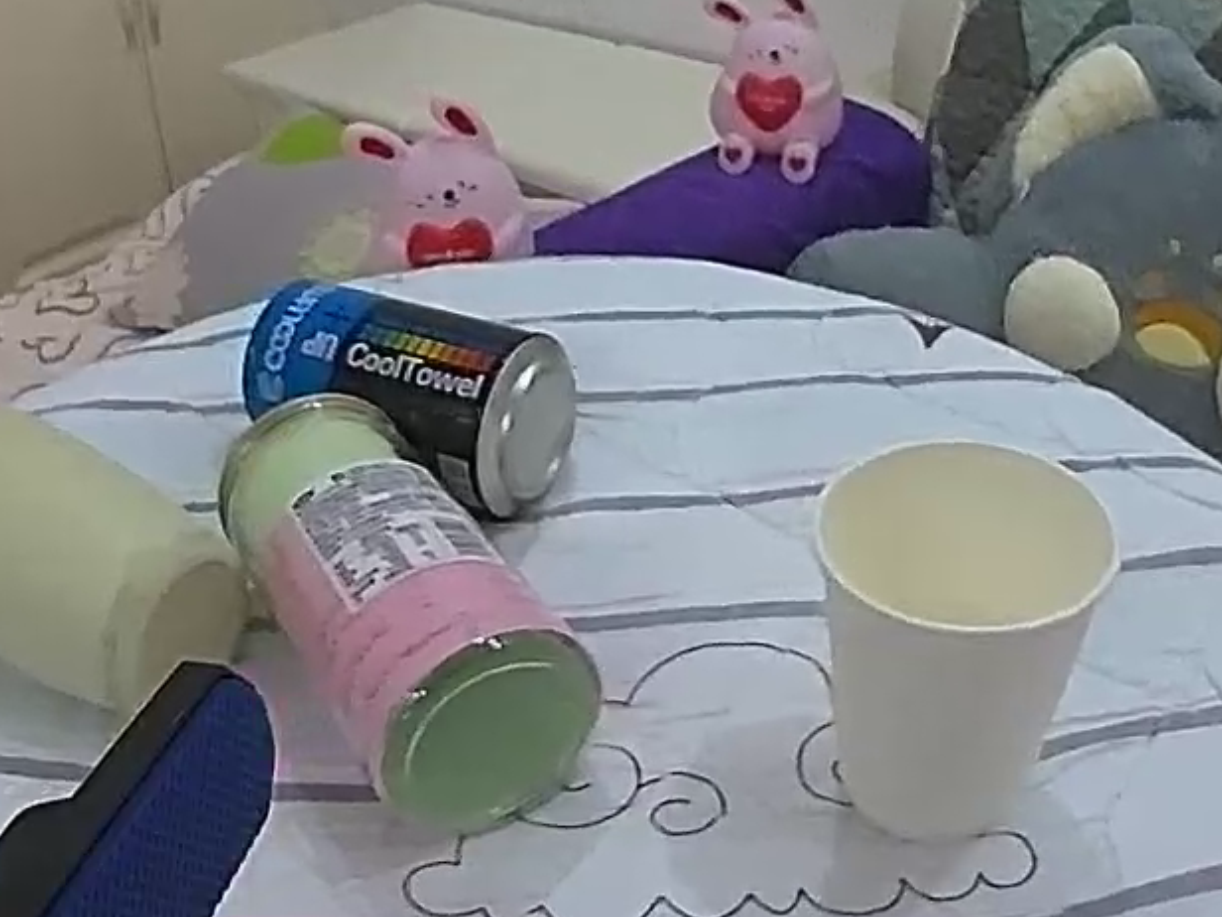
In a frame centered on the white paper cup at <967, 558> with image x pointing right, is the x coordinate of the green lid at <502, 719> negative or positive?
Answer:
Negative.
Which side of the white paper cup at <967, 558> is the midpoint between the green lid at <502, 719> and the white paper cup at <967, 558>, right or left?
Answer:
Left.
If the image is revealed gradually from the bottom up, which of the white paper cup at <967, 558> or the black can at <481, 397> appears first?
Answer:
The white paper cup.
